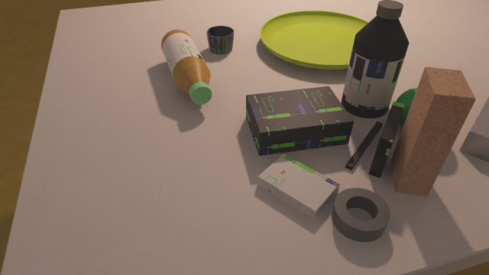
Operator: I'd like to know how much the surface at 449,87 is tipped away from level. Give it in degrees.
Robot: approx. 0°
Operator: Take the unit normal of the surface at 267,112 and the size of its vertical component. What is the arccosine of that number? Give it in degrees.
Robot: approx. 0°
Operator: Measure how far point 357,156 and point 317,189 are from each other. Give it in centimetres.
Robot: approx. 8.8 cm
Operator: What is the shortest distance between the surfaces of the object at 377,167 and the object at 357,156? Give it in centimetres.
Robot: approx. 0.7 cm
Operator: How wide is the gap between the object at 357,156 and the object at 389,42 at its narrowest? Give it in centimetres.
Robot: approx. 1.3 cm
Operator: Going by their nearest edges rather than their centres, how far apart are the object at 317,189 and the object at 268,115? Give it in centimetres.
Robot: approx. 1.4 cm
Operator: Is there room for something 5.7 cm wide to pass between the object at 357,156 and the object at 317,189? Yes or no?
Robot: no
